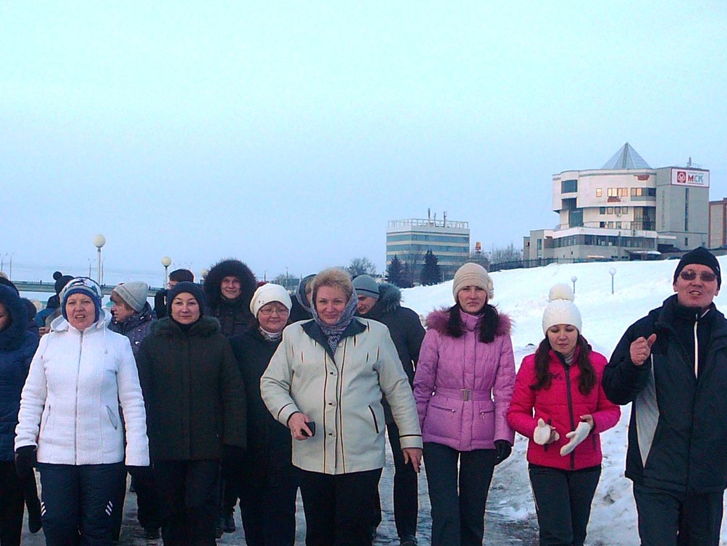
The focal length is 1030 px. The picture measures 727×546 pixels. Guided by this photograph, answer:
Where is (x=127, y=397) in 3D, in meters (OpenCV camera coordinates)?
(-1.47, 0.77, 6.28)

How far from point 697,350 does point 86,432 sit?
11.5ft

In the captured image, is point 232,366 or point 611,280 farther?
point 611,280

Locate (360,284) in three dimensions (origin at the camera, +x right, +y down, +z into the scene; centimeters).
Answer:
(-3, 10, 856)

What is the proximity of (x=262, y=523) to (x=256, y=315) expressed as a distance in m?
1.44

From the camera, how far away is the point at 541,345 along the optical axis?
6.12 metres

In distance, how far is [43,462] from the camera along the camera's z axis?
6051 mm

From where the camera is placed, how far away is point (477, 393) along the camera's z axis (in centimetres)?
623

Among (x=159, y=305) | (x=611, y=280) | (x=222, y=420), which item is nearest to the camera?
(x=222, y=420)

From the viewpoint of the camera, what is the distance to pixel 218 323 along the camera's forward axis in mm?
6820

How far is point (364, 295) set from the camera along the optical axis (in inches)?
335

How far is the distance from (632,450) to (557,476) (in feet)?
2.34

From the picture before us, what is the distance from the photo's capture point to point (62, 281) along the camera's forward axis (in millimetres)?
10452

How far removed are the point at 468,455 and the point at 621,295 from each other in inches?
2268

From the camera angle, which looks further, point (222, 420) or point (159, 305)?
point (159, 305)

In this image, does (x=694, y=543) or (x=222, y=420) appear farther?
(x=222, y=420)

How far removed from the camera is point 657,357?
514cm

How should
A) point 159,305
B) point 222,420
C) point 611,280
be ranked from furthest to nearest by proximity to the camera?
point 611,280 > point 159,305 > point 222,420

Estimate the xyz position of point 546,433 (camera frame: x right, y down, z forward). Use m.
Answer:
(1.02, 0.90, 5.76)

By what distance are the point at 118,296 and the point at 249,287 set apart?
1.10 metres

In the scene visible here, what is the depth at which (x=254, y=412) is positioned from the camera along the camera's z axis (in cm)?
679

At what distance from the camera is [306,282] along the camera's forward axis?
24.7 feet

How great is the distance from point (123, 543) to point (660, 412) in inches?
180
